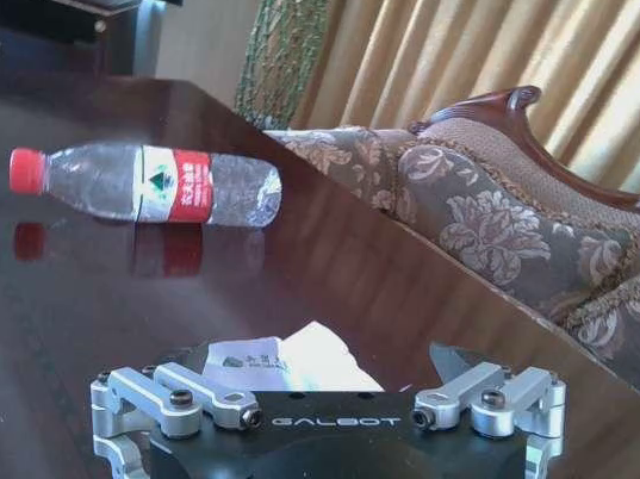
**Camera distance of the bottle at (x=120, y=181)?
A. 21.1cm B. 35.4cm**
B. 35.4cm

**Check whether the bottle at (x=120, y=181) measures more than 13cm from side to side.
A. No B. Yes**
A. No

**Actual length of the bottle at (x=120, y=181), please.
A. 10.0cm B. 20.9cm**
B. 20.9cm

